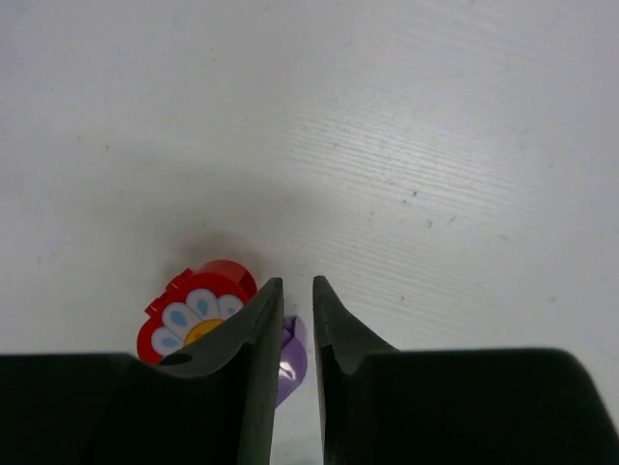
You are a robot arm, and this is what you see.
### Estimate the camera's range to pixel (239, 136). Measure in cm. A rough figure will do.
The camera is 20 cm from pixel (239, 136).

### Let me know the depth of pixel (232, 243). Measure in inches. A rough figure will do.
Roughly 8 in.

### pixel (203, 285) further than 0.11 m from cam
yes

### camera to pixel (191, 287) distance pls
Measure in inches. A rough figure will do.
Pixel (191, 287) sits about 7 in away.

